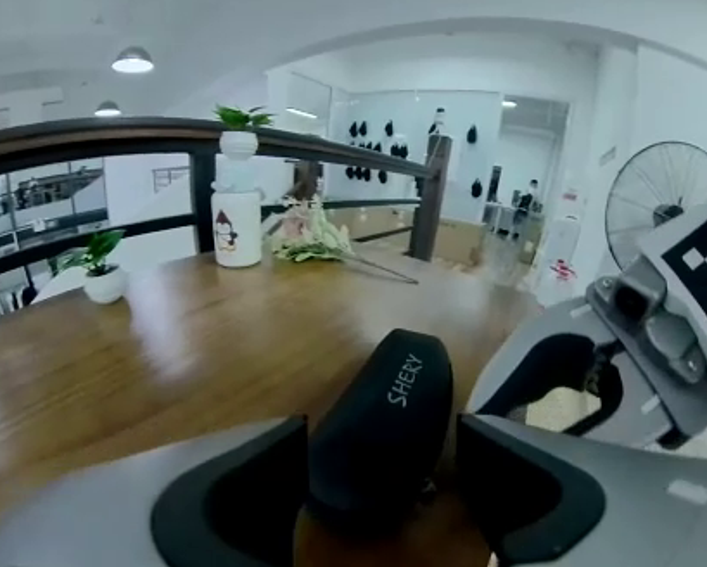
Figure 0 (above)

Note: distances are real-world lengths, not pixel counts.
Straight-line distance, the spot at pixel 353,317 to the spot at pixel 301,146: 632 mm.
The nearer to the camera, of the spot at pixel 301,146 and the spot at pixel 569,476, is the spot at pixel 569,476.
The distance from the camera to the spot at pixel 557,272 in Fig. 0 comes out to 1626 mm.
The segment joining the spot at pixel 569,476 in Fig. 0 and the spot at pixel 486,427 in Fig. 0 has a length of 33 mm.
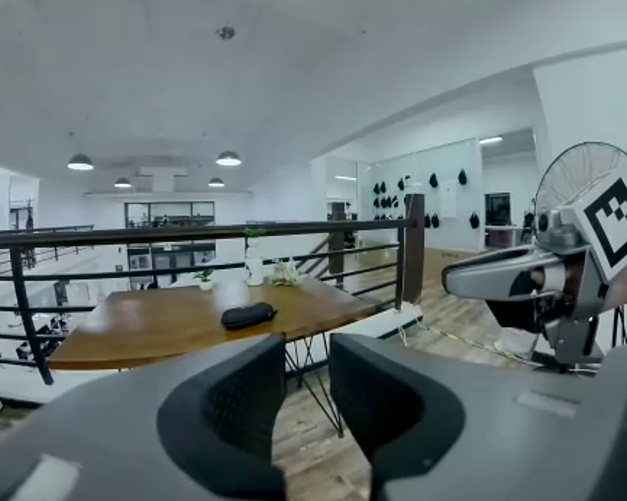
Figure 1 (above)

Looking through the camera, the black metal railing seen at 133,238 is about 872 mm away.
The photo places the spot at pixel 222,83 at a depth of 2647 mm.
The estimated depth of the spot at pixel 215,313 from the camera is 686 mm.
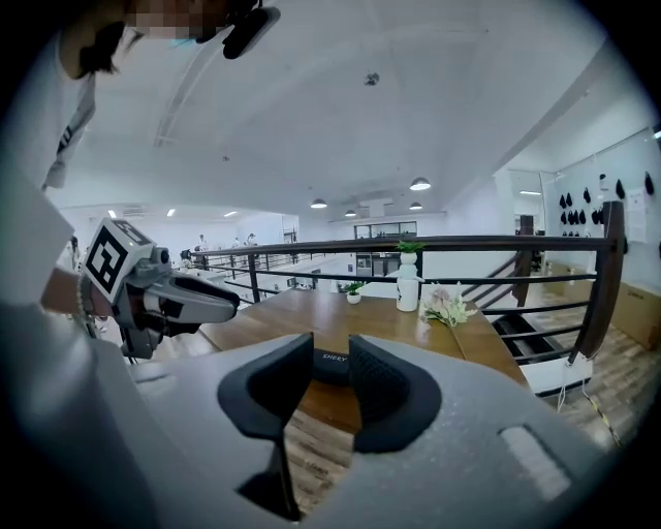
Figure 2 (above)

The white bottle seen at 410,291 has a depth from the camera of 528 mm.
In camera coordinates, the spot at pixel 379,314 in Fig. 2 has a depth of 544 mm.
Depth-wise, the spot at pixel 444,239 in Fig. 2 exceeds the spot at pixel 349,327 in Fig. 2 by 148 mm.
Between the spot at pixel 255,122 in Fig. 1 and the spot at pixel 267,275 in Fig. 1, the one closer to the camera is the spot at pixel 267,275 in Fig. 1.
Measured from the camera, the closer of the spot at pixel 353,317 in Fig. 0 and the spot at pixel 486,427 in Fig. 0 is the spot at pixel 486,427 in Fig. 0.
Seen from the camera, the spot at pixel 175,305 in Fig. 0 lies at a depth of 312 mm.
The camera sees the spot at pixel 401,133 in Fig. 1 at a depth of 3679 mm.
